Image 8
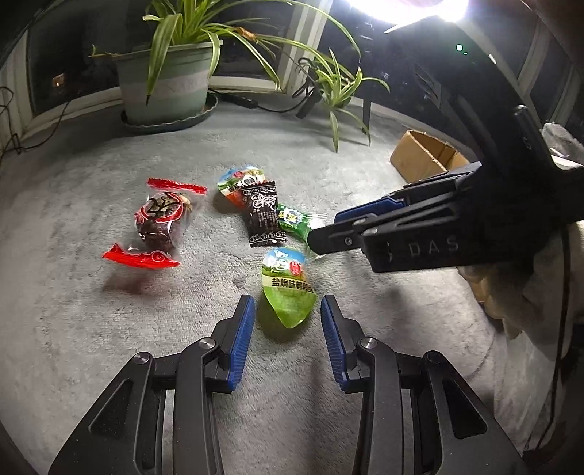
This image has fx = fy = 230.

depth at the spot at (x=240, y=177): 0.18 m.
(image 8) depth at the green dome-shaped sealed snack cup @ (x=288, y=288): 0.13 m.
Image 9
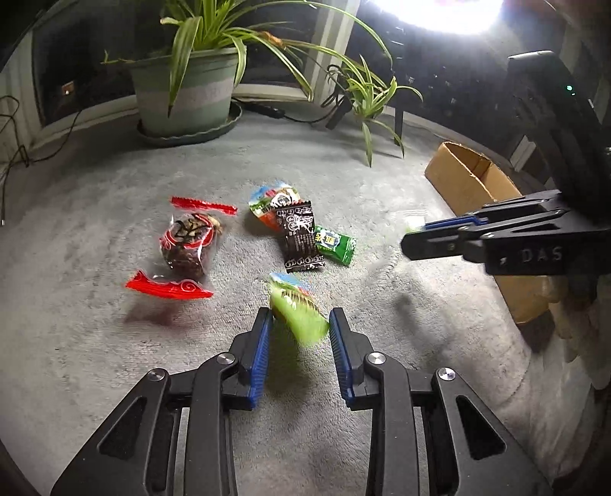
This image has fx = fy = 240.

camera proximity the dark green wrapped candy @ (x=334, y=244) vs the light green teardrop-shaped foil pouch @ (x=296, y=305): The light green teardrop-shaped foil pouch.
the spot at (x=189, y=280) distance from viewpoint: 0.13 m.
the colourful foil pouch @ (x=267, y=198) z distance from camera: 0.18 m.
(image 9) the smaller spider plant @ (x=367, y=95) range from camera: 0.24 m.
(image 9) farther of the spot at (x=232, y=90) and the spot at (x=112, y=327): The spot at (x=232, y=90).
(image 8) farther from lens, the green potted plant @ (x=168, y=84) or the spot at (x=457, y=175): The green potted plant @ (x=168, y=84).
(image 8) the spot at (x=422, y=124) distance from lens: 0.54 m.
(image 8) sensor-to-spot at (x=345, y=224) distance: 0.13 m.
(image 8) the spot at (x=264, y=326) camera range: 0.14 m.
